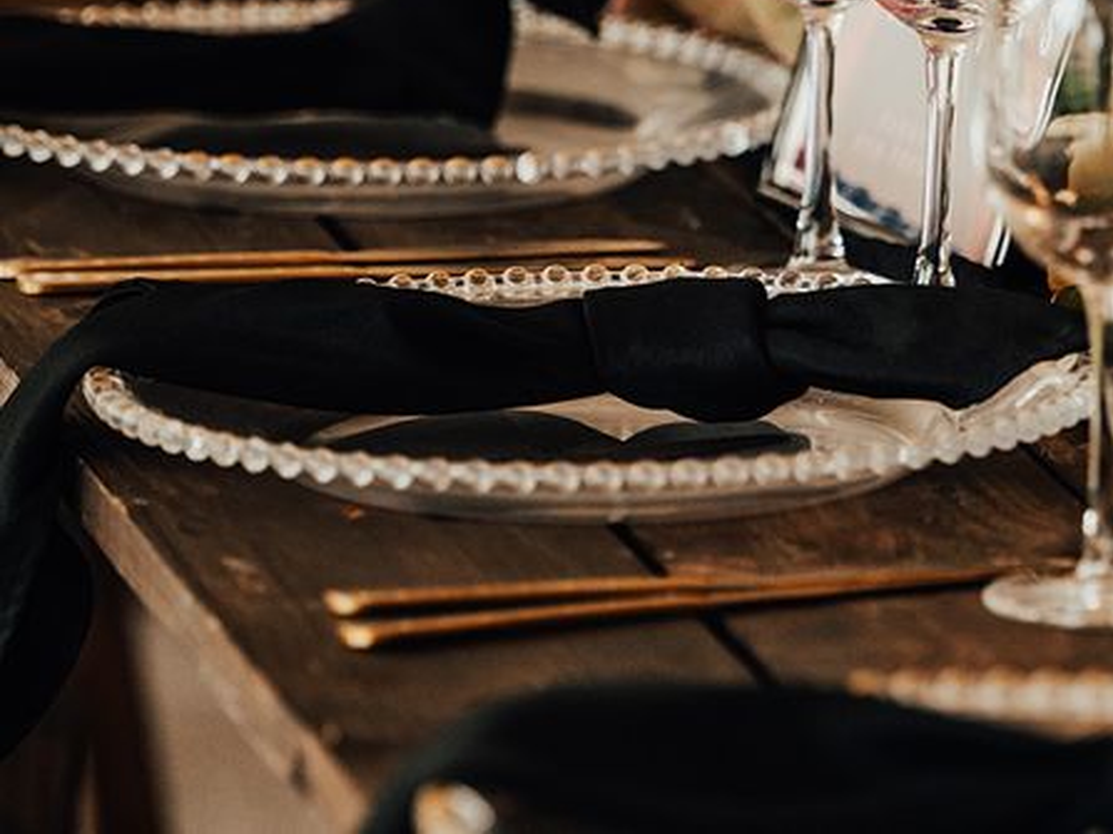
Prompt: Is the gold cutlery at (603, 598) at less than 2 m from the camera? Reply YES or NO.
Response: YES.

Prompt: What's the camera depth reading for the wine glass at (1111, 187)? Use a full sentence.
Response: Looking through the camera, the wine glass at (1111, 187) is about 1.60 m away.

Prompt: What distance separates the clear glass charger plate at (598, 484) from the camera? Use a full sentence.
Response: The clear glass charger plate at (598, 484) has a depth from the camera of 1.66 m.

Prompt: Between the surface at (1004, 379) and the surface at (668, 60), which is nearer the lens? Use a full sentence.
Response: In this photo, of the surface at (668, 60) and the surface at (1004, 379), the one closer to the camera is the surface at (1004, 379).

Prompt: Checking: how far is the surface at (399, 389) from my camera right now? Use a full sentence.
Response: The range from the camera to the surface at (399, 389) is 1.74 m.

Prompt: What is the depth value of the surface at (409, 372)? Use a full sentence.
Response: From the viewpoint of this photo, the surface at (409, 372) is 1.74 m away.

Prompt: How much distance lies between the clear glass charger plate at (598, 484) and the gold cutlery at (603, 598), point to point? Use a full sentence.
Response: The distance of the clear glass charger plate at (598, 484) from the gold cutlery at (603, 598) is about 0.06 m.

